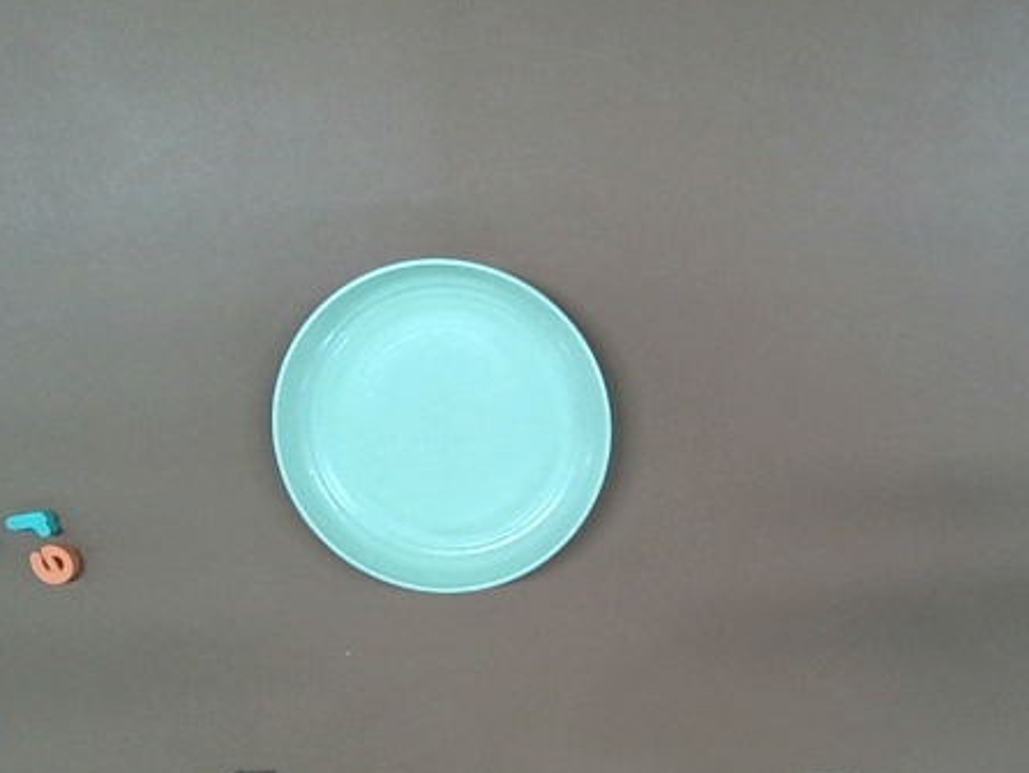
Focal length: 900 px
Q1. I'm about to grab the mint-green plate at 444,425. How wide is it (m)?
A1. 0.201 m

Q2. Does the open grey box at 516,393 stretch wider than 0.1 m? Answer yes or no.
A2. Open grey box not visible

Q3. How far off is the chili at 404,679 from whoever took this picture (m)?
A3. Not visible

